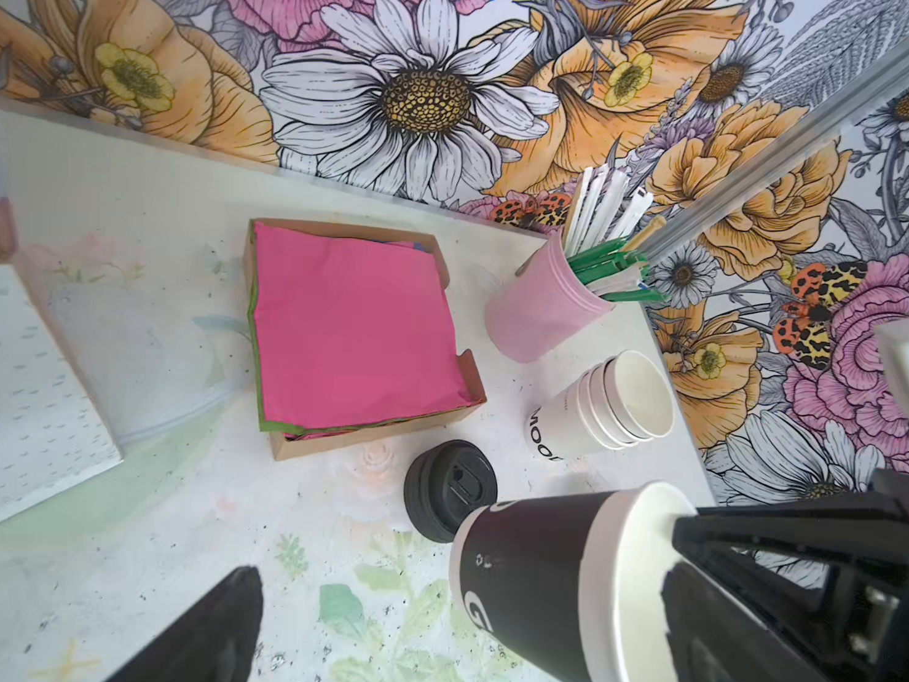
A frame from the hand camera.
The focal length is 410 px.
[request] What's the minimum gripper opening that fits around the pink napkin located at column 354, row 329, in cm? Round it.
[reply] about 20 cm
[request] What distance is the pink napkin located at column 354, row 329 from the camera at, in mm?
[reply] about 415 mm
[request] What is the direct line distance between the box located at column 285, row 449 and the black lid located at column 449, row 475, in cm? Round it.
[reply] about 15 cm
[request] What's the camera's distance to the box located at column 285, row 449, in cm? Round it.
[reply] about 34 cm
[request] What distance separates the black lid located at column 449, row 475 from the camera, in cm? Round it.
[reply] about 40 cm
